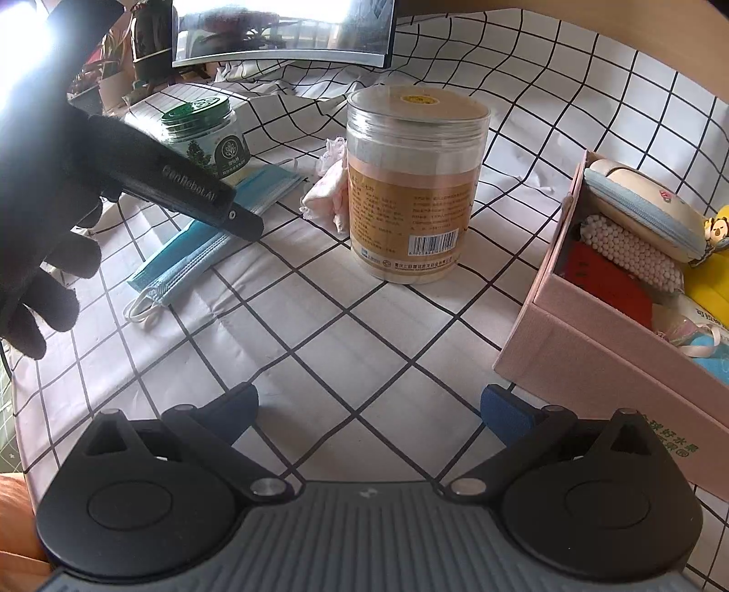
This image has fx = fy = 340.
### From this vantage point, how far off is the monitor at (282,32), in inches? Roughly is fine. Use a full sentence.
The z-distance from the camera to the monitor at (282,32) is 14 in.

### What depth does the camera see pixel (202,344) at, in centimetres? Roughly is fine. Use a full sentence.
In this image, the depth of pixel (202,344) is roughly 17 cm.

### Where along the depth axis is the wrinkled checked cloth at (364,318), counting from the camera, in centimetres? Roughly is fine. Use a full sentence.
Relative to the camera, the wrinkled checked cloth at (364,318) sits at a depth of 18 cm.

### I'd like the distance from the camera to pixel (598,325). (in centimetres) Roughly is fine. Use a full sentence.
Looking through the camera, pixel (598,325) is about 11 cm away.

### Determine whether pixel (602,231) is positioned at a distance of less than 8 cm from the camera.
No

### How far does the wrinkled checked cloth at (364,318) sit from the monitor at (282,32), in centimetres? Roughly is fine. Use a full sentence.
The straight-line distance between the monitor at (282,32) and the wrinkled checked cloth at (364,318) is 45 cm.

